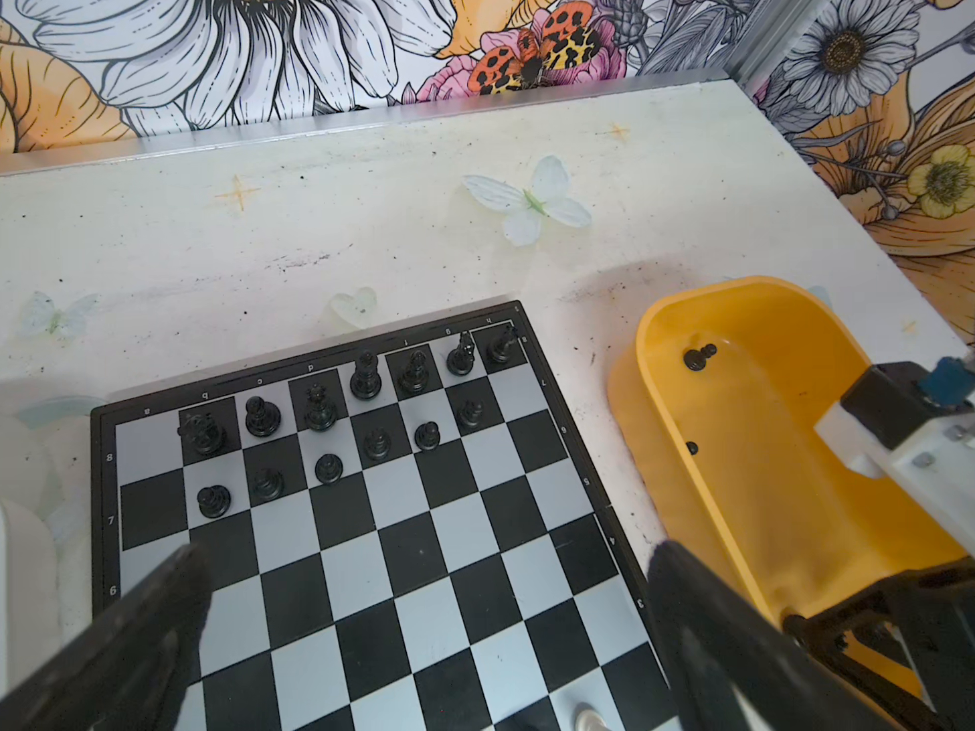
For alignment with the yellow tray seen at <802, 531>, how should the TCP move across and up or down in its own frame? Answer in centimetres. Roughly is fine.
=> Move 25 centimetres to the right and 17 centimetres down.
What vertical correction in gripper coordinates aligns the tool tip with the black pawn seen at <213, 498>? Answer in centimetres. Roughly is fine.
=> The up/down move of the end effector in its own frame that lines it up with the black pawn seen at <213, 498> is 10 centimetres down.
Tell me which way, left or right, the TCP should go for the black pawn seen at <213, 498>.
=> Going by the photo, left.
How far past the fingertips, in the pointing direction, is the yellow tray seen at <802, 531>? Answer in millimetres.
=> Around 145 millimetres to go.
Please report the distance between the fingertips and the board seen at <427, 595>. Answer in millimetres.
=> roughly 175 millimetres
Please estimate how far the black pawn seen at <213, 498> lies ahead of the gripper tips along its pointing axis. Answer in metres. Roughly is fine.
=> 0.11 metres more.
